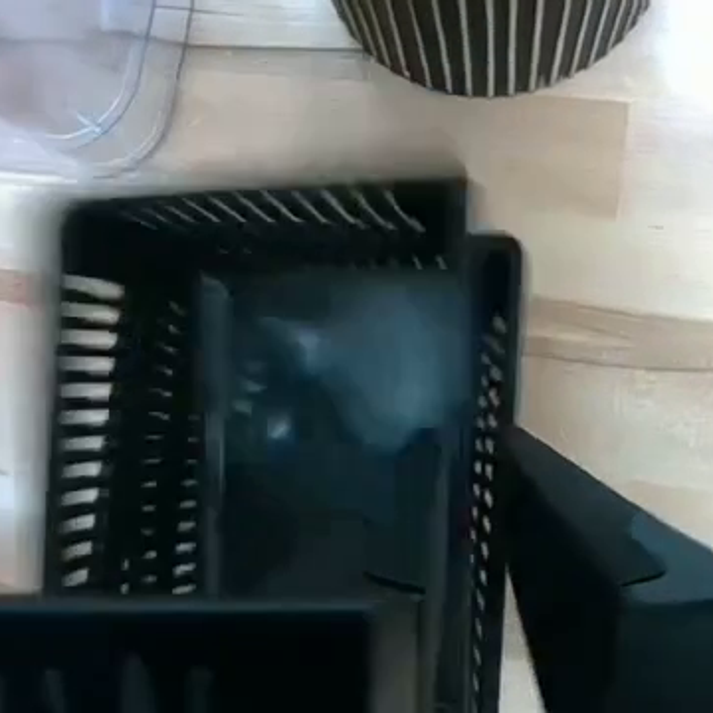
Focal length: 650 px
Please state the horizontal and vertical adjustment that aligns the gripper's axis with the striped pot near (490, 40). Use cm. Round it. Don't use digits. -> right one centimetre, up eight centimetres
How much does the wrist need to advance for the fingertips to be even with the striped pot near (490, 40)? Use cm. Round it. Don't use digits. -> twelve centimetres
